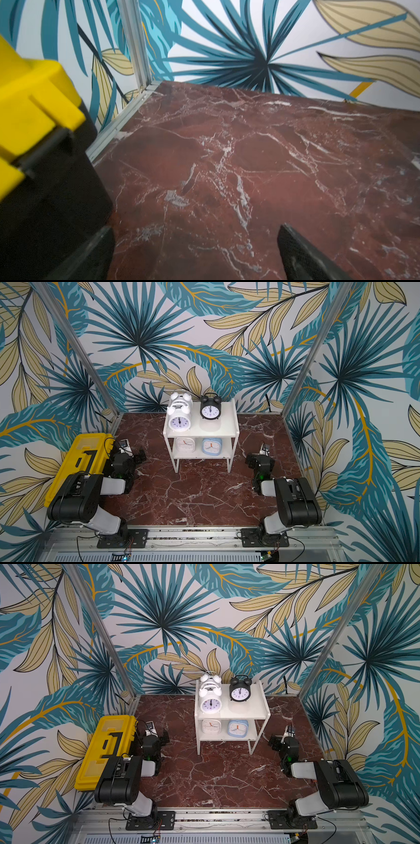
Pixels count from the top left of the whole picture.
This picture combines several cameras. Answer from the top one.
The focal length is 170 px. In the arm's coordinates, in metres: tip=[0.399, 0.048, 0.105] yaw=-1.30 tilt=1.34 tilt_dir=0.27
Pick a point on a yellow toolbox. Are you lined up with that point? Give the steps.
Yellow toolbox: at (6, 104)
Going straight down, the gripper lands at: (192, 277)
Error right in the image ≈ -0.089 m
Error up in the image ≈ 0.028 m
Image right, in the arm's axes = (cos(yaw), sin(yaw)) = (cos(-1.30), sin(-1.30)) = (0.267, -0.964)
Image up, in the arm's axes = (-sin(yaw), cos(yaw)) = (0.964, 0.267)
Move = error right × image right + error up × image up = -0.089 × (0.267, -0.964) + 0.028 × (0.964, 0.267) = (0.003, 0.093) m
New position = tip + move = (0.399, 0.048) + (0.003, 0.093) = (0.402, 0.141) m
Distance to move = √(0.003² + 0.093²) = 0.093 m
Lined up (within 0.02 m)? 0.093 ≥ 0.02, so no
